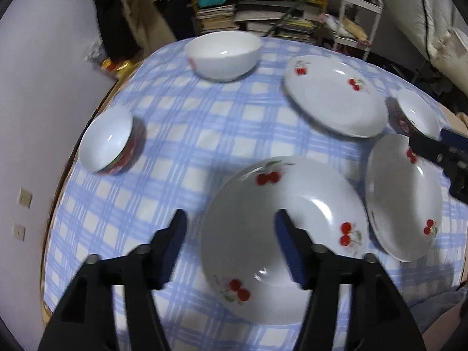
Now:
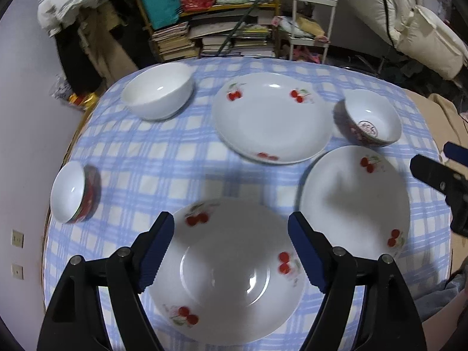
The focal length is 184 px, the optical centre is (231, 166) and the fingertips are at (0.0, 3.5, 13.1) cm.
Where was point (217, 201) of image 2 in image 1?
[293, 160]
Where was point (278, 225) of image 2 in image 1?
[349, 192]
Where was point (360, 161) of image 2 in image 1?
[406, 151]
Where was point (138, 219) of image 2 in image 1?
[191, 175]
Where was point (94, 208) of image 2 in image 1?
[133, 161]
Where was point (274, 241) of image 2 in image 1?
[343, 209]
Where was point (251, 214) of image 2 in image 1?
[325, 178]
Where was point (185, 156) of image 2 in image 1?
[252, 116]
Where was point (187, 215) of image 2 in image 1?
[259, 171]
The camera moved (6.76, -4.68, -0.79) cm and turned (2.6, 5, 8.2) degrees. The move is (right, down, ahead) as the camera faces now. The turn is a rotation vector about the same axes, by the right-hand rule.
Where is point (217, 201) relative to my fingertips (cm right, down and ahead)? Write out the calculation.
In image 1: (293, 160)
Lens distortion: small
Corrected for the turn = (293, 160) rotated by (-2.6, -5, -8.2) degrees = (275, 161)
Parallax in x = 275 - 217 = 58 px
Pixels from centre = 275 - 231 = 44 px
Depth = (focal length * move right - pixels from centre * move ahead) / parallax = (184 * 6.76 - 44 * (-0.79)) / 58 = (1243.84 - (-34.76)) / 58 = 1278.6 / 58 = 22.0 cm
Right of the camera = (x - centre x) * depth / focal length = (217 - 231) * 22.0 / 184 = -1.7 cm
Down from the camera = (y - centre y) * depth / focal length = (201 - 166) * 22.0 / 184 = 4.2 cm
From the fingertips = (right, down, depth) - fingertips = (-1.7, 4.2, 22.0) - (0.0, 3.5, 13.1) = (-1.7, 0.7, 8.9) cm
Would closing now pinch that exact spot? no
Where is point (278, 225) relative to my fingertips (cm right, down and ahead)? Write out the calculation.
In image 1: (349, 192)
Lens distortion: too large to triangulate
Depth: about 19.3 cm
Right of the camera: about 5.3 cm
Down from the camera: about 6.6 cm
From the fingertips = (right, down, depth) - fingertips = (5.3, 6.6, 19.3) - (0.0, 3.5, 13.1) = (5.3, 3.1, 6.2) cm
Would closing now pinch that exact spot? no
